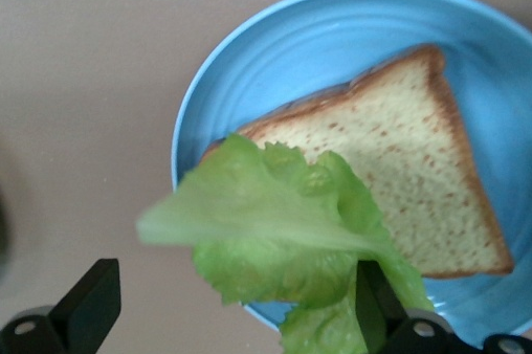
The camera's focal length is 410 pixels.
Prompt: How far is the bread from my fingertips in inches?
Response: 3.6

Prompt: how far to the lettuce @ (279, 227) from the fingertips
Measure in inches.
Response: 1.4

